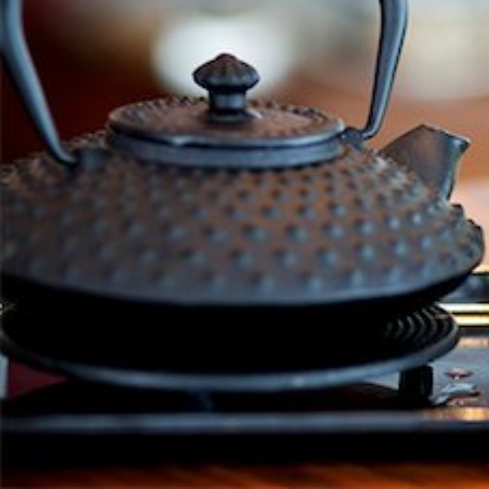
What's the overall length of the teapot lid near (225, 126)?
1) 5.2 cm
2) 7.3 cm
2) 7.3 cm
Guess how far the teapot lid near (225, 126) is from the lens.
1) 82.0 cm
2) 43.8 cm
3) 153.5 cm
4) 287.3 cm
1) 82.0 cm
